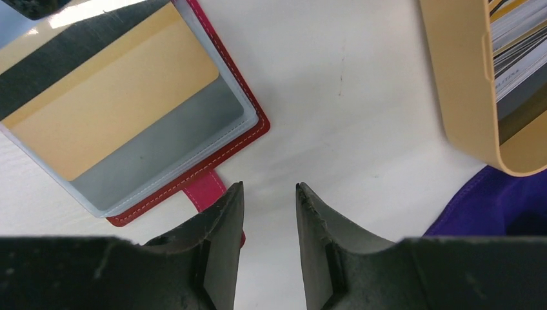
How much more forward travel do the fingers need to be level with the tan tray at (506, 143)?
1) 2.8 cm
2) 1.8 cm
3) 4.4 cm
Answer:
3
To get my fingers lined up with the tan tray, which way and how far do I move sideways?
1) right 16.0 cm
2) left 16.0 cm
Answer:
1
